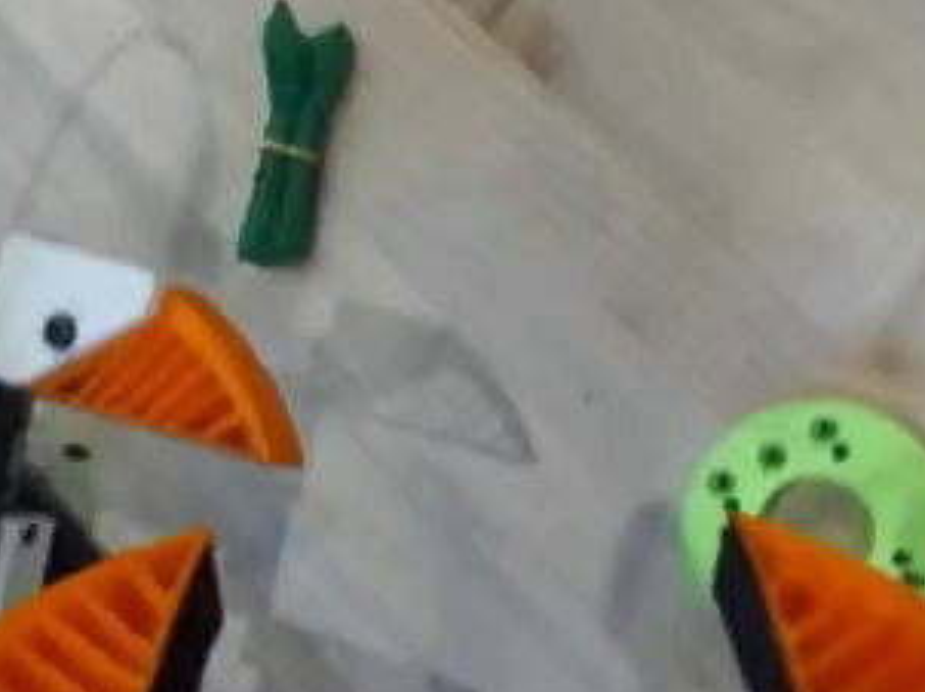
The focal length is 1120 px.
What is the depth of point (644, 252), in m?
0.41
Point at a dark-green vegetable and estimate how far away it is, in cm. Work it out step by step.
Location: (295, 127)
Endpoints: (281, 267), (309, 36)
Size in pixels = √((309 − 281)² + (267 − 36)²) = 233 px
True size ≈ 8.9 cm
Distance = focal length × true size / size in pixels = 1120 × 8.9 / 233 = 42.8 cm
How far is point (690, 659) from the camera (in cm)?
41.4
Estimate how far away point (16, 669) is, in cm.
17.1
